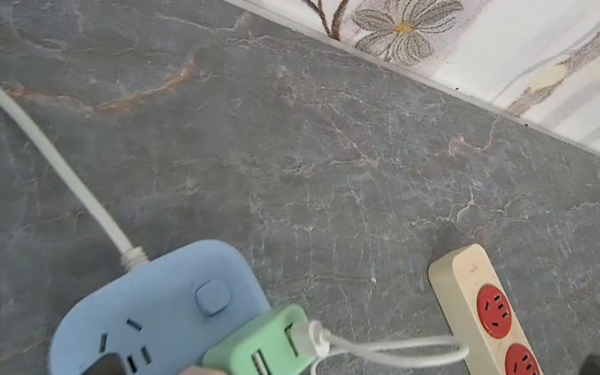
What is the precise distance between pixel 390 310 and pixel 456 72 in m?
0.275

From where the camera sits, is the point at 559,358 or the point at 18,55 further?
the point at 559,358

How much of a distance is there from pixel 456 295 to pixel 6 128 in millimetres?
306

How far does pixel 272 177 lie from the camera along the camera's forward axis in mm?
319

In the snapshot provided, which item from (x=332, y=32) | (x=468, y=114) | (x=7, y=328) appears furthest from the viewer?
(x=468, y=114)

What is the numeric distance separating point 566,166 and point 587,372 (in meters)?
0.524

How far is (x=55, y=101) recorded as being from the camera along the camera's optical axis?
10.58 inches

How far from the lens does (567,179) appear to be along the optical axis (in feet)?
1.690

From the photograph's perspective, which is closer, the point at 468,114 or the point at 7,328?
the point at 7,328

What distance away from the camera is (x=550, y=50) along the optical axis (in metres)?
0.441

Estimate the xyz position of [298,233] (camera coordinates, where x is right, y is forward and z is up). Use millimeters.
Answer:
(1, 315, -29)

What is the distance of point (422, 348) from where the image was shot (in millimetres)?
331

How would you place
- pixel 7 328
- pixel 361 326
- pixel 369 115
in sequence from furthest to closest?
1. pixel 369 115
2. pixel 361 326
3. pixel 7 328

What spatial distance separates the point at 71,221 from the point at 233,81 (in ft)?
0.451

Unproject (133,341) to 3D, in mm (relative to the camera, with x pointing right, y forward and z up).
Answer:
(-74, 222, -64)

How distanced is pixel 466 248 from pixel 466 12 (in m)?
0.214

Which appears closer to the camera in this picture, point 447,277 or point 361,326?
point 361,326

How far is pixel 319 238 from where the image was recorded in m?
0.321

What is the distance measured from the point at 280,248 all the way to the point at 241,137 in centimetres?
7.8

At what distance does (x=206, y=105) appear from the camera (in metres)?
0.313

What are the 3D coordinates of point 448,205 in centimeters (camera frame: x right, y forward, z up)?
(13.8, 39.6, -1.5)

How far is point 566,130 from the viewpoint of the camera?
1.872ft

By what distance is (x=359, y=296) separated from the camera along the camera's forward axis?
0.320m
